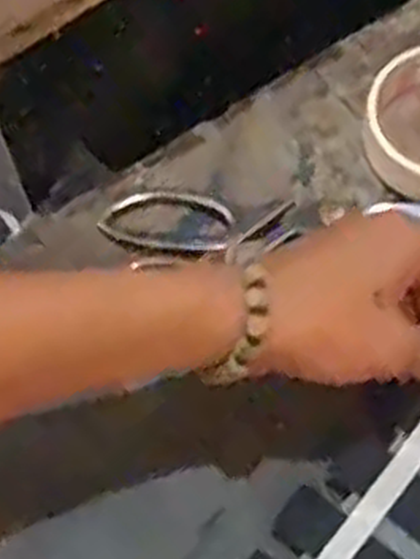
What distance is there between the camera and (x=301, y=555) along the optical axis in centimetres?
42.2

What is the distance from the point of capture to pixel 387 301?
396 mm

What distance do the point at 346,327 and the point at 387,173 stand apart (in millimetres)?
163

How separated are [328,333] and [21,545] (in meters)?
0.17

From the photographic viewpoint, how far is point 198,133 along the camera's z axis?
0.55 meters

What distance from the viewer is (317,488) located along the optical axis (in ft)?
1.44

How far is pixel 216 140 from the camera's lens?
1.807ft

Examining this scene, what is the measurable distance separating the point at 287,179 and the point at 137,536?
0.21m

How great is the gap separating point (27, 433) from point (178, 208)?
0.15 m

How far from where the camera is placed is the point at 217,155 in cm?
54.7

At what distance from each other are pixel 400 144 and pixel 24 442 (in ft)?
0.86

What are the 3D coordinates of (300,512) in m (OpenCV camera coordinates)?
(0.041, 0.105, 0.434)

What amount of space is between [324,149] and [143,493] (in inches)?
8.70

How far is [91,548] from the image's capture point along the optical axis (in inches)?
17.00

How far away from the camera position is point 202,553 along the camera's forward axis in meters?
0.43

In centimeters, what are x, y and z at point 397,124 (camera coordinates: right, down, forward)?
(10.4, -8.6, 55.3)

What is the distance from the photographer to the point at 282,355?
38.2cm

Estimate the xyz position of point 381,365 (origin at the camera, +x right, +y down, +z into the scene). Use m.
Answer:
(0.073, 0.037, 0.413)
